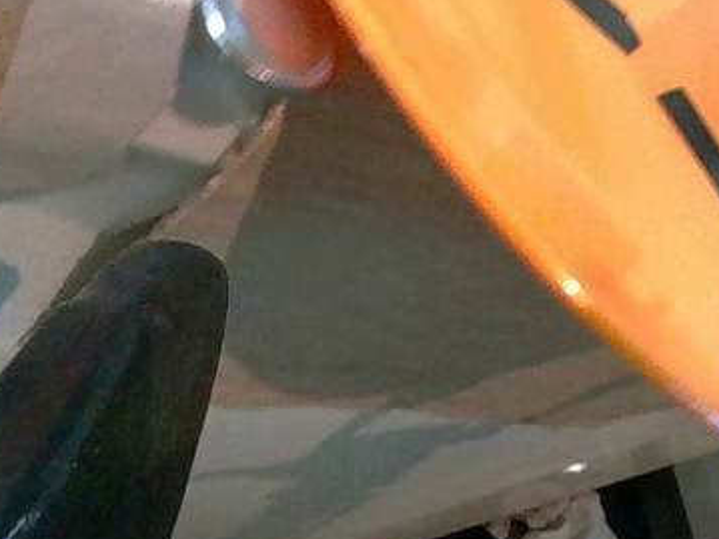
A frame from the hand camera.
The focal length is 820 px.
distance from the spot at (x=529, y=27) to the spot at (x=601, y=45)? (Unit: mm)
approximately 31mm
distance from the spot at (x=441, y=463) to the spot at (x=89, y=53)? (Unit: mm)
approximately 429mm
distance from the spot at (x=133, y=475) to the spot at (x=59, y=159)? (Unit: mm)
approximately 78mm
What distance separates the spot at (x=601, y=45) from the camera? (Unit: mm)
approximately 188mm
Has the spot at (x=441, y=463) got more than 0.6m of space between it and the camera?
no
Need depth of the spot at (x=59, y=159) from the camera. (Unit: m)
approximately 0.138m
